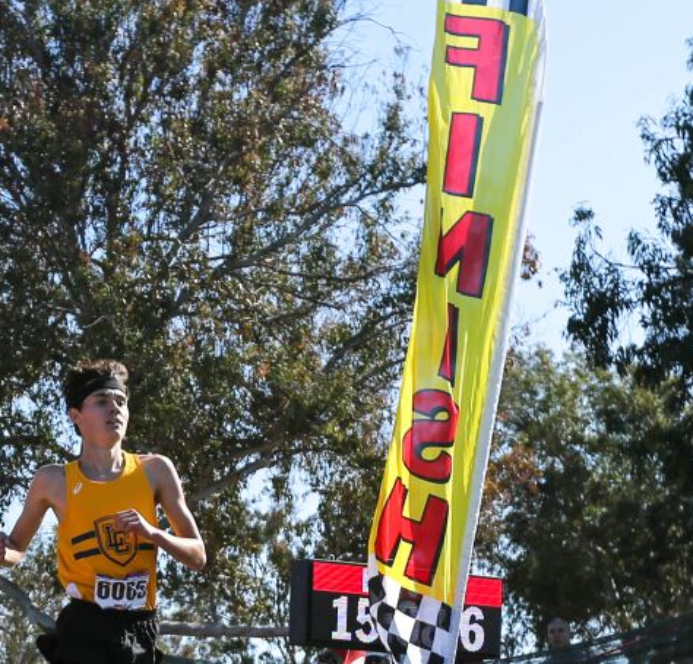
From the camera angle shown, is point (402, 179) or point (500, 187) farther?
point (402, 179)

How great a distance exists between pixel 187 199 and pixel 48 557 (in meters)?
19.6

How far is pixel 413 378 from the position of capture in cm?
1110

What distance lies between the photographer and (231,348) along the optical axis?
105 feet

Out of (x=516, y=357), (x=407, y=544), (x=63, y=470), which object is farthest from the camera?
(x=516, y=357)

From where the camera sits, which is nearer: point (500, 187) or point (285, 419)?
point (500, 187)

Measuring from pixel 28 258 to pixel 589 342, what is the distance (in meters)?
10.0

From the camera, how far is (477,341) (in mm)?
11003

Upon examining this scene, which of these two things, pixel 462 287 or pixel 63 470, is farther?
pixel 462 287

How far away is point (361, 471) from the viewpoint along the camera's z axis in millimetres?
33295

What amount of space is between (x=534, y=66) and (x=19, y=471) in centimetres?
2229

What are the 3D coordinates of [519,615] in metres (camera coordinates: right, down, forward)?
(4.32, 7.04, 48.44)

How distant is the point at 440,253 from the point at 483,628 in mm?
4684

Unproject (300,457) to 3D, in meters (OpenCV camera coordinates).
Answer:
(-0.79, 2.13, 33.36)

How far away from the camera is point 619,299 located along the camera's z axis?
26540 millimetres

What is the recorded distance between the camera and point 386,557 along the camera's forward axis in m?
10.7

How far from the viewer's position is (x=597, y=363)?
2697 centimetres

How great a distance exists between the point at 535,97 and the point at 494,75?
0.28 meters

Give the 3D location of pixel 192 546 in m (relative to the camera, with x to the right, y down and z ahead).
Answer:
(-0.57, 0.80, 7.24)

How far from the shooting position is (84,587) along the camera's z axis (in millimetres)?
7296

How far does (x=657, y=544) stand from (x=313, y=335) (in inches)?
487

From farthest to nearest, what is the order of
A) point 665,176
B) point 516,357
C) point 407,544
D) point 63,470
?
point 516,357
point 665,176
point 407,544
point 63,470

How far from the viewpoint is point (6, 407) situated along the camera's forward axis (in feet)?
106
